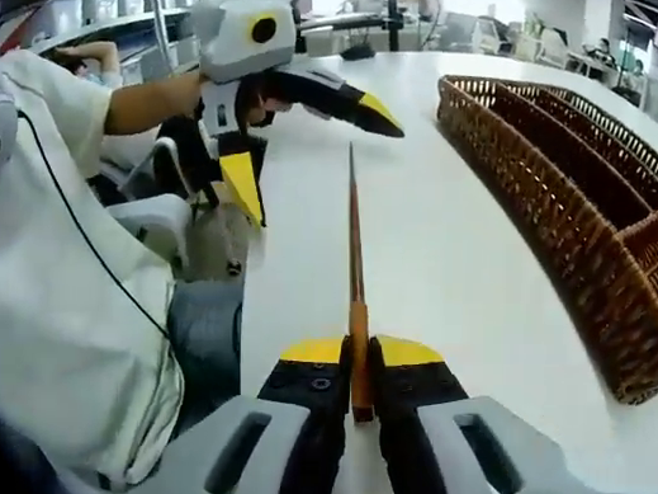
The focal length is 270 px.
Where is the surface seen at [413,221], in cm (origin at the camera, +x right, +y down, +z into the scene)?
(5.8, -1.7, 17.6)

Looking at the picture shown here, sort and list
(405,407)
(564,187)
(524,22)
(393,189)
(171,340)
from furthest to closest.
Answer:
(524,22)
(171,340)
(393,189)
(564,187)
(405,407)

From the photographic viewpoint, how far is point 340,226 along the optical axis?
18.2 cm

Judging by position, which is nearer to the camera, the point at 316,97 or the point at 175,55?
the point at 316,97

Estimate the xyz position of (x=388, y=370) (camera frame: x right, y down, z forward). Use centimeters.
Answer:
(1.9, 4.2, 8.3)

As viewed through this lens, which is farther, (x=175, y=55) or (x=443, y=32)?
(x=443, y=32)

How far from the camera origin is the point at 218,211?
119.7 cm

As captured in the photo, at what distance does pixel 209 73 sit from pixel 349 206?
16.1 centimetres

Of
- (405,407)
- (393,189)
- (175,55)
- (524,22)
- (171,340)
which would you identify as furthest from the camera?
(524,22)

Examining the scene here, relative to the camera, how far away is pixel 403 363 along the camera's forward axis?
0.09 metres

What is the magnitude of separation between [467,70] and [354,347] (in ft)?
1.99

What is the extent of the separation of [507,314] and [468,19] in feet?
12.51

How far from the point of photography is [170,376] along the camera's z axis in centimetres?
28.2

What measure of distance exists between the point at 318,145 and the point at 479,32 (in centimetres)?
390.0

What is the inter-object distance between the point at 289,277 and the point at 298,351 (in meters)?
0.07

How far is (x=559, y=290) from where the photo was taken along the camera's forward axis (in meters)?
0.12

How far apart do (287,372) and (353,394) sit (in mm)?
34

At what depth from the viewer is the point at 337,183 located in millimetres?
214

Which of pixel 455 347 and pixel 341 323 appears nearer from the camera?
pixel 455 347

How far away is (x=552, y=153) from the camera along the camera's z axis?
0.18m

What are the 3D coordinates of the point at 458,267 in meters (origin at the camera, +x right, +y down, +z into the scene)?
(0.077, 0.013, 0.147)

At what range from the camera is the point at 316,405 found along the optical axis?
69 mm

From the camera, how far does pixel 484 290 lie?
13.4 centimetres
